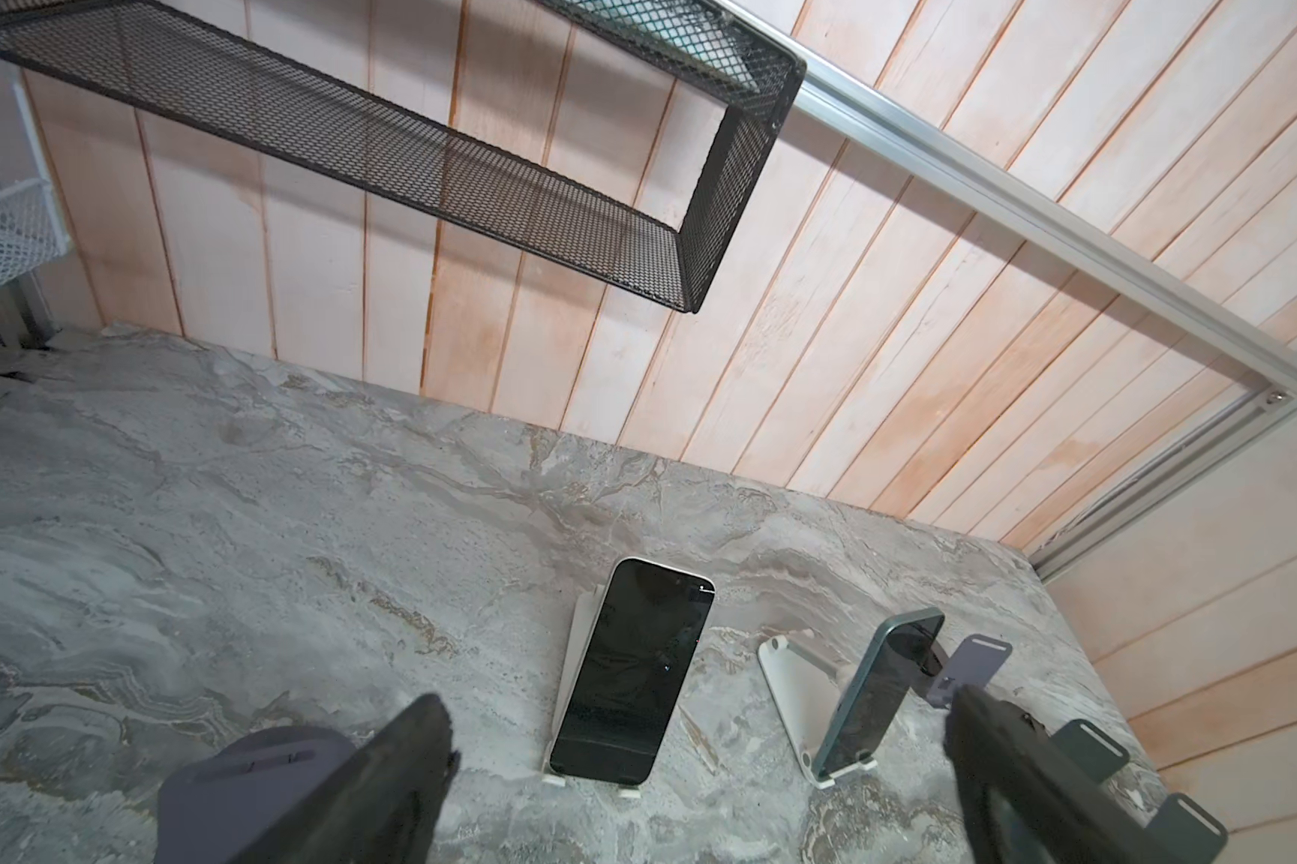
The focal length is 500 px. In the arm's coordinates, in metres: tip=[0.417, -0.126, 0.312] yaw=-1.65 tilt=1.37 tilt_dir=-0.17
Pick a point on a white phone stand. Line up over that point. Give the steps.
White phone stand: pixel (804, 678)
Spot straight below the gripper: below the image
Error right in the image ≈ 0.236 m
Error up in the image ≈ 0.182 m
Image right, in the arm's axes = (cos(yaw), sin(yaw)) = (cos(-1.65), sin(-1.65)) = (-0.079, -0.997)
Image up, in the arm's axes = (-sin(yaw), cos(yaw)) = (0.997, -0.079)
Move = error right * image right + error up * image up = 0.236 * (-0.079, -0.997) + 0.182 * (0.997, -0.079) = (0.163, -0.250) m
New position = tip + move = (0.417, -0.126) + (0.163, -0.250) = (0.580, -0.376) m
Length of the move = sqrt(0.163^2 + (-0.250)^2) = 0.298 m
Already lined up (within 0.02 m)? 0.298 >= 0.02, so no
